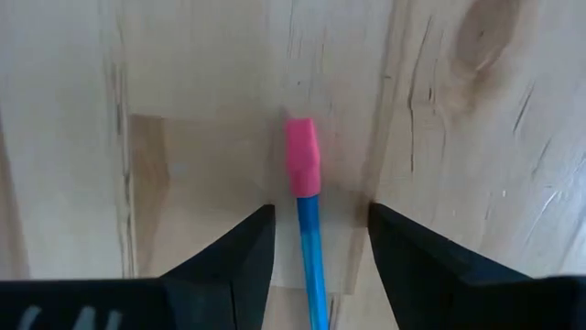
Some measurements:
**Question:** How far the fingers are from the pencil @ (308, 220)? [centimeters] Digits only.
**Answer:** 0.9

